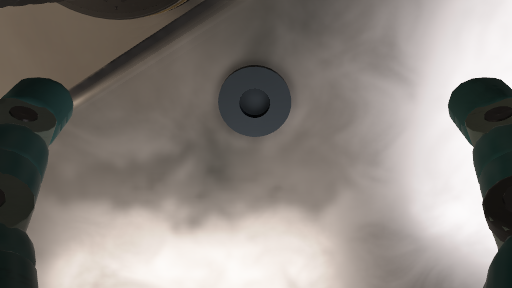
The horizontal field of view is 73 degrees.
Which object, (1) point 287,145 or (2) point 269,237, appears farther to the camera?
(2) point 269,237

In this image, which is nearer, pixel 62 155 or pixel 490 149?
pixel 490 149

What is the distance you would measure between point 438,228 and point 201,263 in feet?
0.693

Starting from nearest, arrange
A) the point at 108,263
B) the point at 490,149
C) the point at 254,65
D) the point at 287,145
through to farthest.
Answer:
the point at 490,149 → the point at 254,65 → the point at 287,145 → the point at 108,263

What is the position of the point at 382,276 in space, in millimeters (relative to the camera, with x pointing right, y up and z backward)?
(118, -123, -320)

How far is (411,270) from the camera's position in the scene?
12.47 inches

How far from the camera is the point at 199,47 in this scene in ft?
0.767

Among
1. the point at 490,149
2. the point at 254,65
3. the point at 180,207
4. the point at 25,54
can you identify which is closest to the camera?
the point at 490,149

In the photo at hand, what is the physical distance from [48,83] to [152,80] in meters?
0.137

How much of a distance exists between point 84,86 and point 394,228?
27.4 centimetres

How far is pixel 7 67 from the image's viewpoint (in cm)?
109.7

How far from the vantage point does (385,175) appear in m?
0.275

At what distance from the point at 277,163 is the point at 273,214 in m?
0.049

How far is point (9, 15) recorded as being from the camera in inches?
40.56

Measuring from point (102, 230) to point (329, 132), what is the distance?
212 mm

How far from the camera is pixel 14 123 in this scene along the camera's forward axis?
88 millimetres

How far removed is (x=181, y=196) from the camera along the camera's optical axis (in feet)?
0.935

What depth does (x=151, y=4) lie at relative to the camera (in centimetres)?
78.2

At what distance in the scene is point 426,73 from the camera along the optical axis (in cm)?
24.0

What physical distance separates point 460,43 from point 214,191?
208 millimetres

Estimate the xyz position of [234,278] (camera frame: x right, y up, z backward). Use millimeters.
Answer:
(-20, -126, -323)

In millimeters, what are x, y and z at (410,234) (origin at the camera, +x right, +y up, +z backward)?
(134, -79, -299)

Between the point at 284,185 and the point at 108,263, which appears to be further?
the point at 108,263
